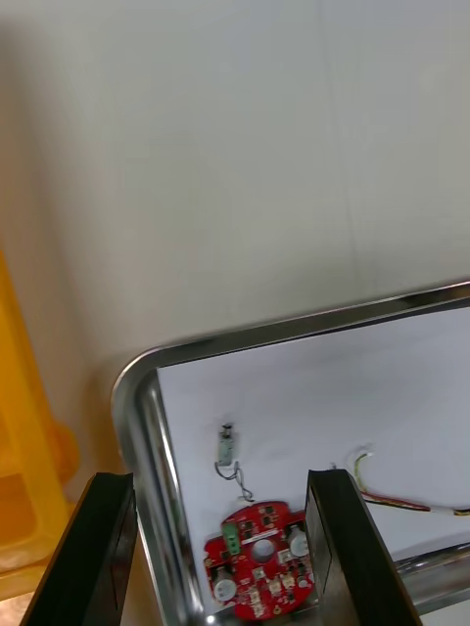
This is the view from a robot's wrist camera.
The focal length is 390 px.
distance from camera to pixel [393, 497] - 31 centimetres
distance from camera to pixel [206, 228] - 26 centimetres
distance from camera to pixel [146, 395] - 26 centimetres
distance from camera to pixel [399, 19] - 26 centimetres
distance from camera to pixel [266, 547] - 29 centimetres
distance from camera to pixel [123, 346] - 26 centimetres
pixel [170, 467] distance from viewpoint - 28 centimetres
